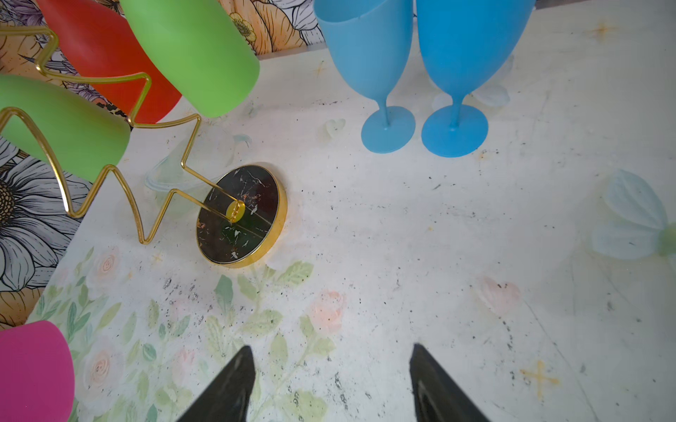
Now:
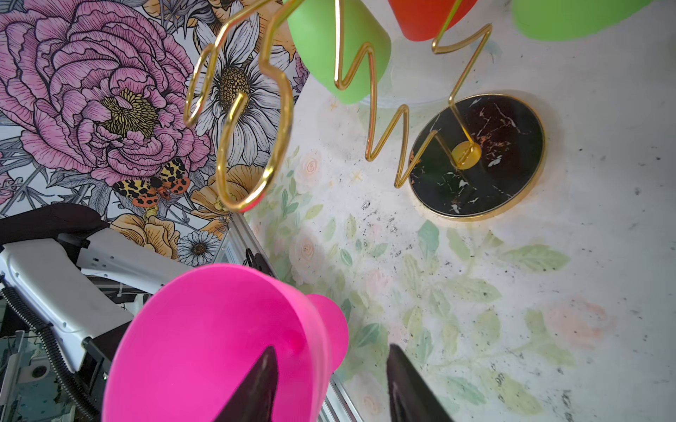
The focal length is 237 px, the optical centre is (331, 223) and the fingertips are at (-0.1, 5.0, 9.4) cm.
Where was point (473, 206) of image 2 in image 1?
[246, 248]
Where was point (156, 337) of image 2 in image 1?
out of view
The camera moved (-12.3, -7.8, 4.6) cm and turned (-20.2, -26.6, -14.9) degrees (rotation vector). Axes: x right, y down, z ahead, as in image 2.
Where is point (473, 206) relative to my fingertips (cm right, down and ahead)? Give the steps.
Match in image 1: (246, 248)
Lens distortion: small
Without the rotation = (246, 248) rotated by (20.2, 26.6, 14.9) degrees = (366, 155)
Disparity in x = 366 − 473 = -107 px
Pixels from centre = 366 − 331 = 35 px
Depth = (focal length × move right − pixels from centre × move ahead) / disparity = (237 × (-12.3) − 35 × 4.6) / (-107) = (-2915.1 − 161) / (-107) = -3076.1 / (-107) = 28.7 cm
Right of the camera ≈ 17.2 cm
Down from the camera ≈ -1.9 cm
Offset = (right, down, depth) − fingertips = (17.2, -1.9, 28.7) − (-0.1, 5.0, 9.4) = (17.3, -6.9, 19.3) cm
Between the fingers? no
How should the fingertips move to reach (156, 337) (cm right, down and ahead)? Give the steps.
Match in image 1: out of view, so can't triangulate
Estimated depth ≈ 10.7 cm
Right of the camera ≈ -7.9 cm
Down from the camera ≈ 4.8 cm
Offset = (right, down, depth) − fingertips = (-7.9, 4.8, 10.7) − (-0.1, 5.0, 9.4) = (-7.8, -0.2, 1.3) cm
Between the fingers? no
